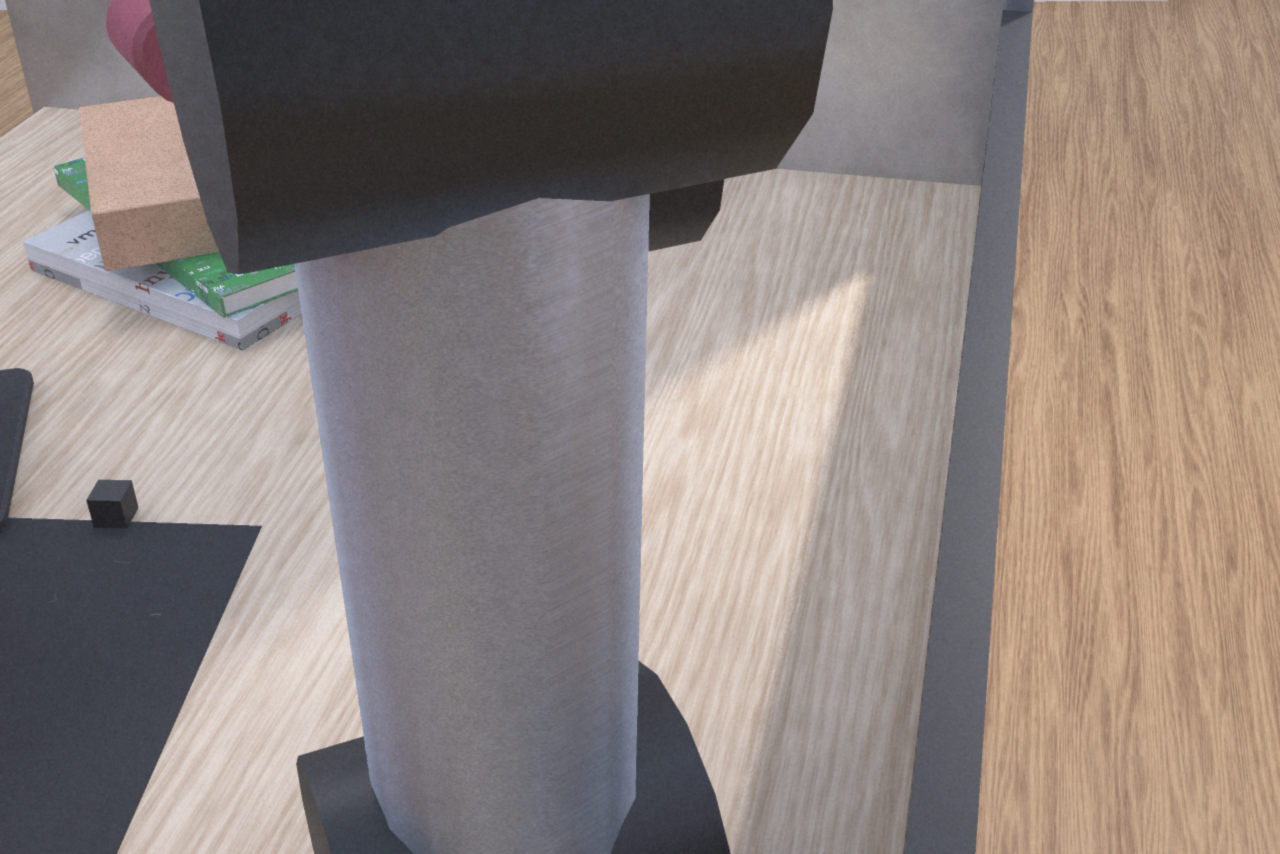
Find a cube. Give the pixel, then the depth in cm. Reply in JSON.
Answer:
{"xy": [112, 504], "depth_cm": 77.9}

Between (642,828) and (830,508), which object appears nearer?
(642,828)

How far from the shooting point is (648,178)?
0.994 ft

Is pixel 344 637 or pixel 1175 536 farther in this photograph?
pixel 1175 536

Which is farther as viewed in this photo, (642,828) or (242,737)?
(242,737)

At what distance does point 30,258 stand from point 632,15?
0.85 meters

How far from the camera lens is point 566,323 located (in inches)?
12.52

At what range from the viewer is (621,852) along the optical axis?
44.7 centimetres

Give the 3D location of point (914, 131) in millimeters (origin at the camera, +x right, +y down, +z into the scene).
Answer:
(197, -212, 1096)

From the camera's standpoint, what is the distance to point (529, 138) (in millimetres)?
275

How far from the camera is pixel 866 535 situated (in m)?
0.78

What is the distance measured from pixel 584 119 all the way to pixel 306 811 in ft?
1.00

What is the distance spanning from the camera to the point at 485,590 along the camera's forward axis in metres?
0.36

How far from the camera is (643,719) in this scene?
46.9cm

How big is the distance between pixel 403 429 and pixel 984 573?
0.28 metres

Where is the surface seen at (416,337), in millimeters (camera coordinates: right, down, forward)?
(-46, -18, 313)

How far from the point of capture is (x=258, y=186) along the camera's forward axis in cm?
26.0

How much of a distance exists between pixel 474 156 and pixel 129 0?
0.36m
